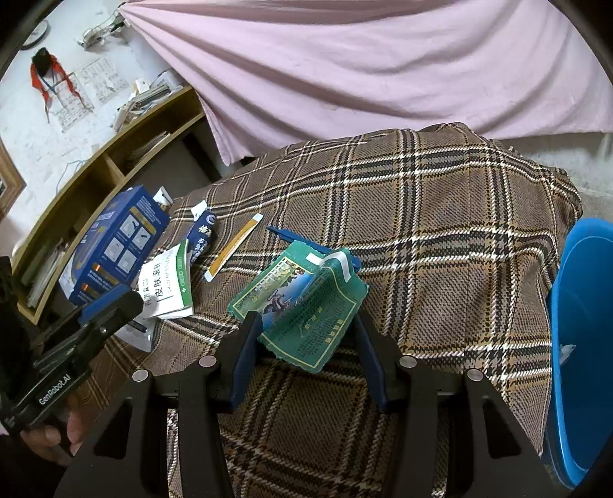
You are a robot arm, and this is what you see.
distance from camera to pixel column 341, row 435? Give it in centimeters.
Approximately 7.9 centimeters.
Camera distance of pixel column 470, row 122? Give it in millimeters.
Approximately 508 millimeters.
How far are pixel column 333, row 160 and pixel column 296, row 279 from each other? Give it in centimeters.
The distance is about 10.2 centimeters.
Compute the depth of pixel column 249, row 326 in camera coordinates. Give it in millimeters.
Its depth is about 102 millimeters.
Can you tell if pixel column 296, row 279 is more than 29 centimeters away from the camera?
no
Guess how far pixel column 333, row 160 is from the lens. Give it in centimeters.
The camera is 17.9 centimeters from pixel column 333, row 160.
